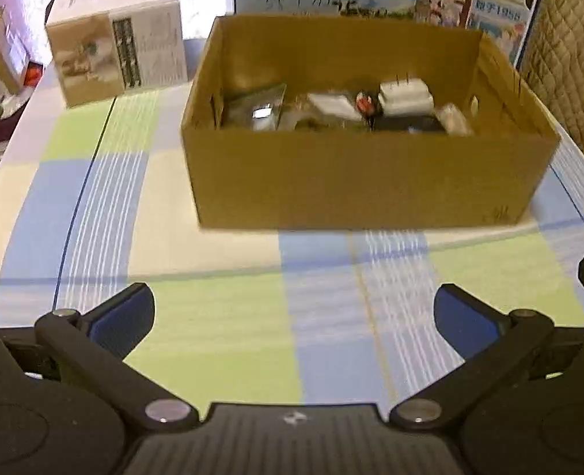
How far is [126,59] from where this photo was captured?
49.3cm

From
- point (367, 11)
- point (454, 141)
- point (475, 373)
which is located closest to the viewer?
point (475, 373)

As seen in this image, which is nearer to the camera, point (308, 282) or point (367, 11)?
point (308, 282)

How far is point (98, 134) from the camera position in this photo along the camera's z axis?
0.487 metres

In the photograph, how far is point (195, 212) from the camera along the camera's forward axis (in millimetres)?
424

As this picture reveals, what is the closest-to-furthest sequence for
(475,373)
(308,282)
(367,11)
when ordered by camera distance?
(475,373) < (308,282) < (367,11)

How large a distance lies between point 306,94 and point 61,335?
19.09 inches

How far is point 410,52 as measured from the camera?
46.9 centimetres

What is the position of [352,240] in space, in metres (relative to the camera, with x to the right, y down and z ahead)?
(0.058, 0.003, 0.411)

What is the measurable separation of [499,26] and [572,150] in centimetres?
22.6

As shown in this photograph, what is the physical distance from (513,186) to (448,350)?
163mm

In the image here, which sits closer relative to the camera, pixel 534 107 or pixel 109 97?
pixel 534 107

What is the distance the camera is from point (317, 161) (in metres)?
0.335

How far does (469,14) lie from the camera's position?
1.837 ft

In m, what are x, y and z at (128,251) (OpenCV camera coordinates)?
(-0.157, 0.016, 0.392)

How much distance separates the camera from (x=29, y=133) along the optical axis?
484 millimetres

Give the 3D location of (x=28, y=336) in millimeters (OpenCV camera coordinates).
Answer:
(-61, 25, 85)

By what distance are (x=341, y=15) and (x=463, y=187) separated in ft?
1.043

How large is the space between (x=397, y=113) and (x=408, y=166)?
159 mm

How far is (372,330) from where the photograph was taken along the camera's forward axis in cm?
35.5

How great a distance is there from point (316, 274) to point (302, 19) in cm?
28.1

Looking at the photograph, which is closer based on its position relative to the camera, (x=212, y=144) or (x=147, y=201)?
(x=212, y=144)

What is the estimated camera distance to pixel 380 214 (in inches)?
15.49
